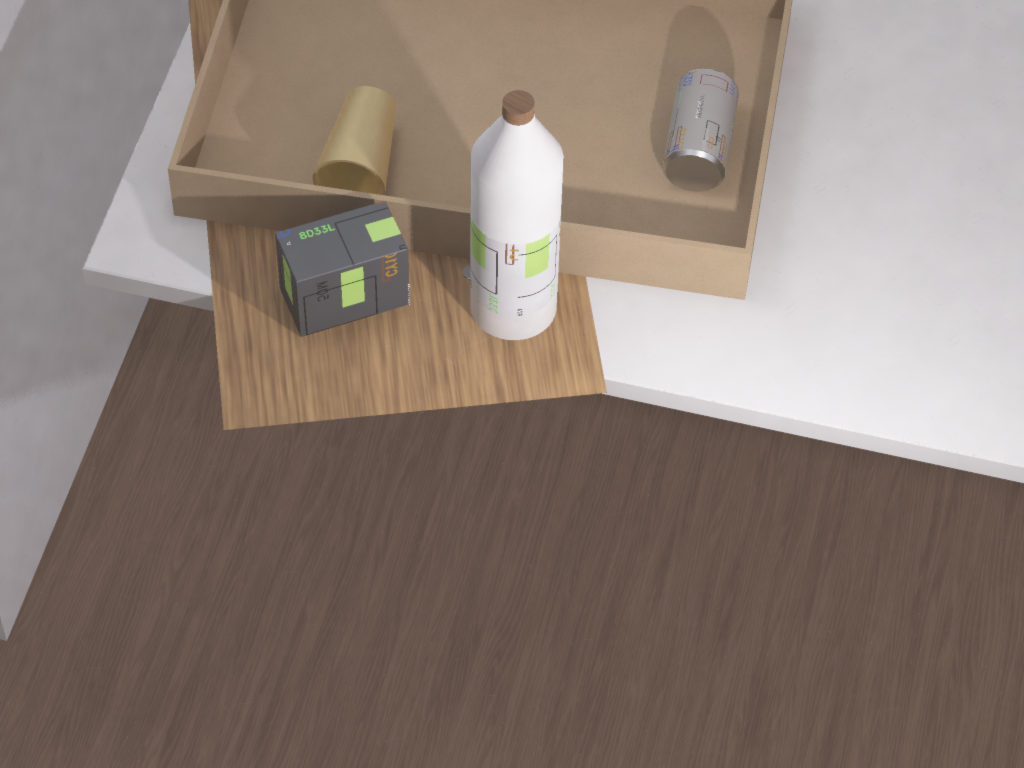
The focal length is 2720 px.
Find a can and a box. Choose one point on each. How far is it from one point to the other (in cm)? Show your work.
Can: at (700, 130), depth ≈ 282.2 cm
Box: at (343, 268), depth ≈ 268.1 cm
Gap in the image plane ≈ 39.1 cm
Depth gap = 282.2 - 268.1 = 14.1 cm
Straight-line distance = √(gap in the image plane² + depth gap²) = √(39.1² + 14.1²) = 41.6 cm
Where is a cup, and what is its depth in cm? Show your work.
Pixel: (359, 143)
Edges: (348, 189), (363, 86)
Apparent size = √((363 - 348)² + (189 - 86)²) = 104 px
Actual size ≈ 10.9 cm
Depth = focal length × actual size / apparent size = 2720 × 10.9 / 104 = 285.1 cm
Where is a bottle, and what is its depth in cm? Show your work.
Pixel: (515, 222)
Edges: (471, 214), (560, 215)
Apparent size = √((560 - 471)² + (215 - 214)²) = 89 px
Actual size ≈ 8.6 cm
Depth = focal length × actual size / apparent size = 2720 × 8.6 / 89 = 262.8 cm
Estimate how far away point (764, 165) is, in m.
2.79
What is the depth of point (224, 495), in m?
3.62
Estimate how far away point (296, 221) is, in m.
2.81
